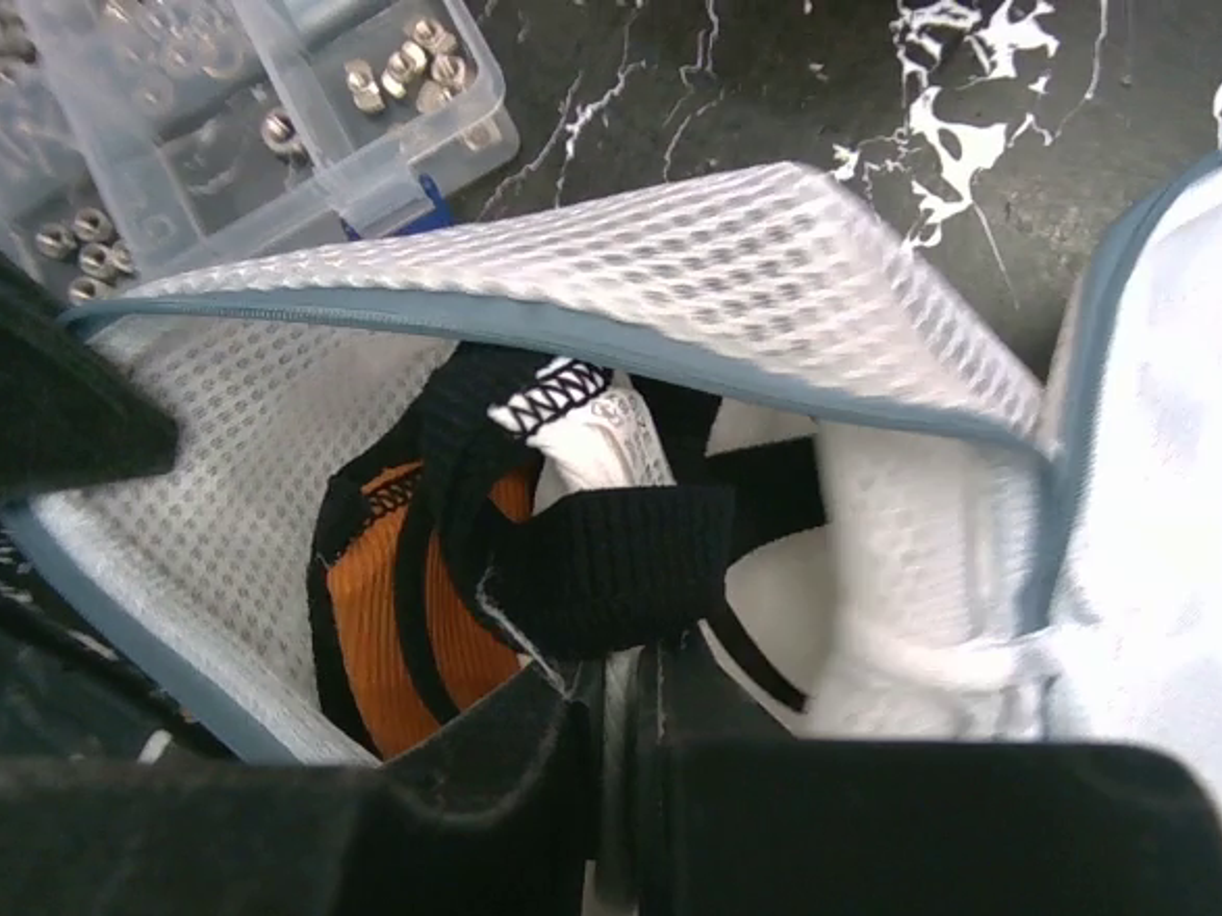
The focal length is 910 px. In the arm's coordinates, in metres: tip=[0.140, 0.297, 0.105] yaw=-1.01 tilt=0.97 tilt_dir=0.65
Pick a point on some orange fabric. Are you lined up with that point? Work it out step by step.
Orange fabric: pixel (475, 660)
Where the gripper would land if it went straight down: (684, 605)
Gap right in the picture ≈ -0.026 m
Gap up in the picture ≈ -0.008 m
Picture right, in the arm's axes = (cos(yaw), sin(yaw)) = (cos(-1.01), sin(-1.01)) = (0.532, -0.847)
Picture up, in the arm's axes = (-sin(yaw), cos(yaw)) = (0.847, 0.532)
Move = gap right * picture right + gap up * picture up = -0.026 * (0.532, -0.847) + (-0.008) * (0.847, 0.532) = (-0.021, 0.018) m
Goal = tip + move = (0.140, 0.297) + (-0.021, 0.018) = (0.119, 0.315) m
Length of the move = sqrt((-0.021)^2 + 0.018^2) = 0.028 m
Lined up (within 0.02 m)? 0.028 >= 0.02, so no
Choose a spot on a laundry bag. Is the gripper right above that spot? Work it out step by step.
Laundry bag: pixel (1162, 552)
Where the gripper would land if it went straight down: (684, 605)
Gap right in the picture ≈ 0.098 m
Gap up in the picture ≈ 0.010 m
Picture right, in the arm's axes = (cos(yaw), sin(yaw)) = (cos(-1.01), sin(-1.01)) = (0.532, -0.847)
Picture up, in the arm's axes = (-sin(yaw), cos(yaw)) = (0.847, 0.532)
Move = gap right * picture right + gap up * picture up = 0.098 * (0.532, -0.847) + 0.010 * (0.847, 0.532) = (0.061, -0.078) m
Goal = tip + move = (0.140, 0.297) + (0.061, -0.078) = (0.201, 0.219) m
Length of the move = sqrt(0.061^2 + (-0.078)^2) = 0.099 m
Lined up (within 0.02 m)? 0.099 >= 0.02, so no
